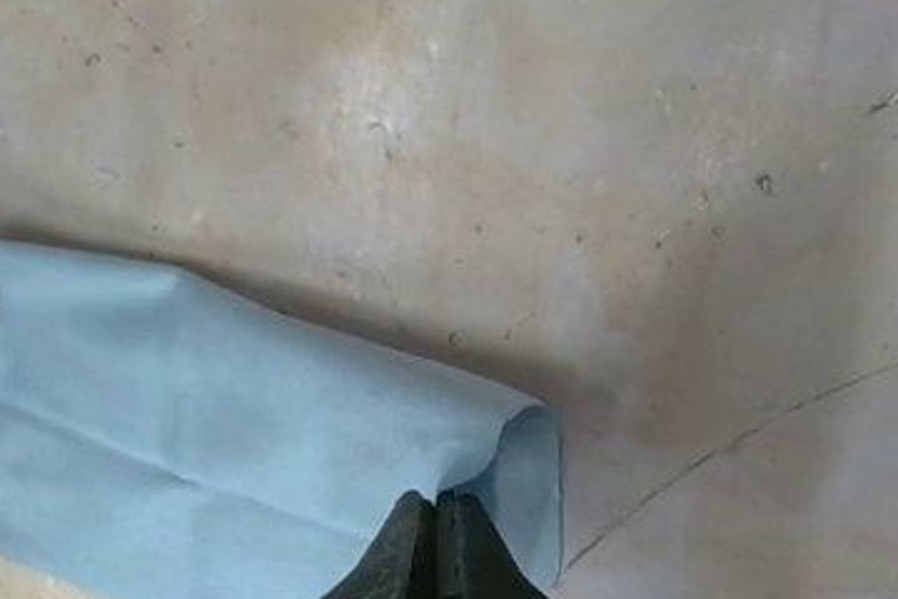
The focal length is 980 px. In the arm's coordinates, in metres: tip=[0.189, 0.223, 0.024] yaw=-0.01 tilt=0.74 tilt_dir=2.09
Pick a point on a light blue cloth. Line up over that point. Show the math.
Light blue cloth: pixel (188, 450)
Going straight down, the gripper lands at: (485, 476)
Gap right in the picture ~ -0.057 m
Gap up in the picture ~ -0.002 m
Picture right, in the arm's axes = (cos(yaw), sin(yaw)) = (cos(-0.01), sin(-0.01)) = (1.000, -0.010)
Picture up, in the arm's axes = (-sin(yaw), cos(yaw)) = (0.010, 1.000)
Move = gap right * picture right + gap up * picture up = -0.057 * (1.000, -0.010) + (-0.002) * (0.010, 1.000) = (-0.057, -0.001) m
Target = tip + move = (0.189, 0.223) + (-0.057, -0.001) = (0.132, 0.222) m
Distance to move = sqrt((-0.057)**2 + (-0.001)**2) = 0.057 m
Lined up before moving (within 0.02 m)? 0.057 >= 0.02, so no
